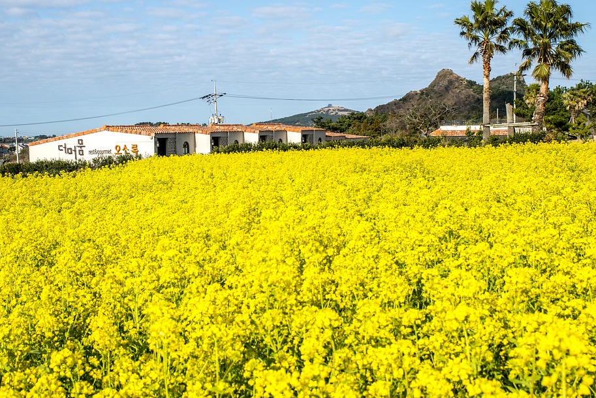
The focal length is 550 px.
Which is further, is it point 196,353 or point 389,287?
point 389,287

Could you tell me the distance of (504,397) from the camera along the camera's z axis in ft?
10.7

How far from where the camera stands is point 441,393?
3278 mm

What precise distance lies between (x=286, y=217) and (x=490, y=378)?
4853 mm

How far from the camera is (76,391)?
12.6 ft

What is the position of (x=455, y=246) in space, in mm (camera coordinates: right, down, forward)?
(2342, 717, 8378)

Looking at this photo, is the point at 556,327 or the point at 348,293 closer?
the point at 556,327

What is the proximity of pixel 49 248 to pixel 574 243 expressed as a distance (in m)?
7.69

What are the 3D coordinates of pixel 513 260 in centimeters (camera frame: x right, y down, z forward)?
(241, 69, 634)

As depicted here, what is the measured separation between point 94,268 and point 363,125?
73.8 m

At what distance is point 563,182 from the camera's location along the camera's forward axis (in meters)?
12.7

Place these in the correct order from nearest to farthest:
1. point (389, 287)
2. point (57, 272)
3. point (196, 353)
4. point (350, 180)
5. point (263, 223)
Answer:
point (196, 353)
point (389, 287)
point (57, 272)
point (263, 223)
point (350, 180)

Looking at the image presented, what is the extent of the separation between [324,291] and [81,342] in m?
2.51

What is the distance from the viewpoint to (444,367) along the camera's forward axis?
363 cm

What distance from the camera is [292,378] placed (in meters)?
3.51

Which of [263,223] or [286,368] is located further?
[263,223]

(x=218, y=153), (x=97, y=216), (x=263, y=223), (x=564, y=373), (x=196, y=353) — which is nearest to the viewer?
(x=564, y=373)

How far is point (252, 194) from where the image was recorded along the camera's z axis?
495 inches

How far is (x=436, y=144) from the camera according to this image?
34525 millimetres

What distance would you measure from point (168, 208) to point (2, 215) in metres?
4.08

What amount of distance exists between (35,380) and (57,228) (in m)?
6.37

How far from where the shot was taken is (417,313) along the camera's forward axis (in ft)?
15.0

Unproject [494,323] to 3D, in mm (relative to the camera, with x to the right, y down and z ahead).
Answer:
(1518, 970, 4346)
